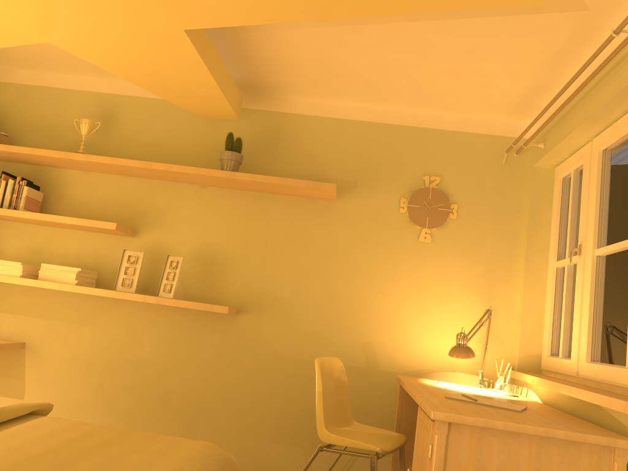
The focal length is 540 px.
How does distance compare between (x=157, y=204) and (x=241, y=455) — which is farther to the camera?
(x=157, y=204)

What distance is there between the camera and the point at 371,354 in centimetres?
334

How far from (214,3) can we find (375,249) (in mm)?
1803

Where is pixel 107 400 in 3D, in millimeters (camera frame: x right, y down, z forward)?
(-1291, 1031, 3392)

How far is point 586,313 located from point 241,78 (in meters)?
2.39

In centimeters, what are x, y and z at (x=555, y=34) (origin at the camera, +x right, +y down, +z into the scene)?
(111, -92, 249)

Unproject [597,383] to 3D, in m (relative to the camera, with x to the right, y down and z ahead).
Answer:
(1.31, 0.68, 2.50)

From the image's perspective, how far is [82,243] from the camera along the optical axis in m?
3.57

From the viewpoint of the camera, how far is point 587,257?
2.73 metres

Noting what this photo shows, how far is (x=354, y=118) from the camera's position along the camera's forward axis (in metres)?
3.60

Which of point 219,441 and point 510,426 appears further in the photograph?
point 219,441

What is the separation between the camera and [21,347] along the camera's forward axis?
344 centimetres

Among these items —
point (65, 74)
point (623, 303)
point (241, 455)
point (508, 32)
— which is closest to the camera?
point (623, 303)

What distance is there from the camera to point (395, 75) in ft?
10.2

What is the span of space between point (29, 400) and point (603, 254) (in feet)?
11.2

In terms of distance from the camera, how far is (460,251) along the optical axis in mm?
3407

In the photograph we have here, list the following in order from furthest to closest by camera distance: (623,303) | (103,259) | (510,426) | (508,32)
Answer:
(103,259) → (508,32) → (623,303) → (510,426)

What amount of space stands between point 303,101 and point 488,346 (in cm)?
196

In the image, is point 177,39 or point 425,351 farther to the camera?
point 425,351

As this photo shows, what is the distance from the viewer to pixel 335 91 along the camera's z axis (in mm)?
3438

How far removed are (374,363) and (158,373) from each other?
1345mm

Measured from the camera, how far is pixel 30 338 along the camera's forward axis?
349 cm

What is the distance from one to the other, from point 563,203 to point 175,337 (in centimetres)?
251
